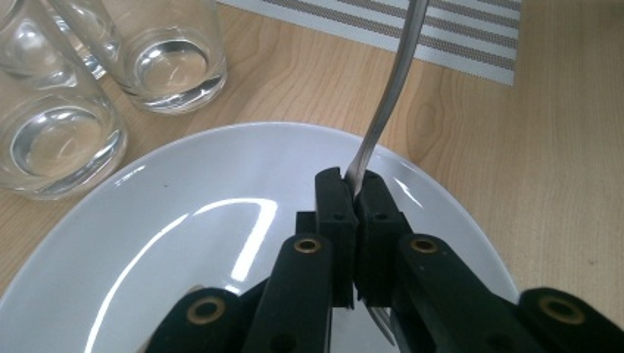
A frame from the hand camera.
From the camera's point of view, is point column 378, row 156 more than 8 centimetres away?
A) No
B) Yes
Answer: B
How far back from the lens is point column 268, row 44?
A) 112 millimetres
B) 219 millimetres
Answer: B
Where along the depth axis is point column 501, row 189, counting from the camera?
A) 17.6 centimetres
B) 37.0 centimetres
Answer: A
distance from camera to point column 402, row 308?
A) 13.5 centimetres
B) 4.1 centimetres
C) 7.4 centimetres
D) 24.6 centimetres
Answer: C
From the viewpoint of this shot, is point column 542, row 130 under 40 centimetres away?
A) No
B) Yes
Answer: B
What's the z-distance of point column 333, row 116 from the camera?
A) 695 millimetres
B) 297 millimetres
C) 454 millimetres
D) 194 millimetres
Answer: D
